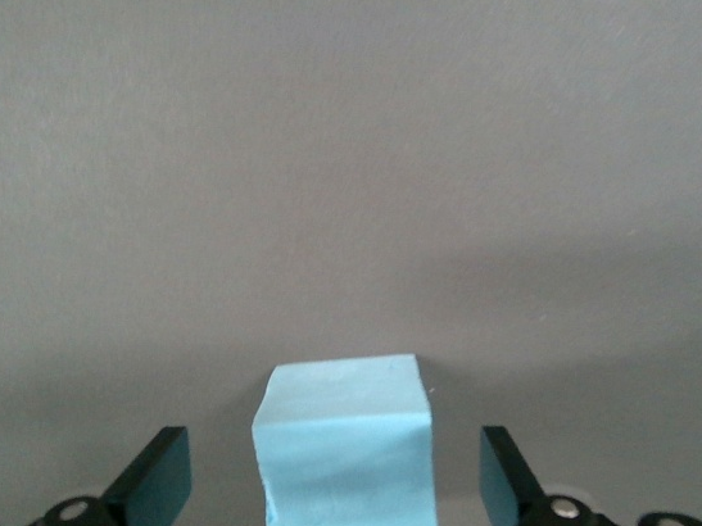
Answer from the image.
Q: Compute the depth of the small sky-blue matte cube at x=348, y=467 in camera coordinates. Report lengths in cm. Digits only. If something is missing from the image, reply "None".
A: 16.4
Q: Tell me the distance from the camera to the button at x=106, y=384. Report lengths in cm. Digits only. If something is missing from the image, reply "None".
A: None
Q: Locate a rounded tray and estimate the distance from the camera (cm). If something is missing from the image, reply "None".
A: None
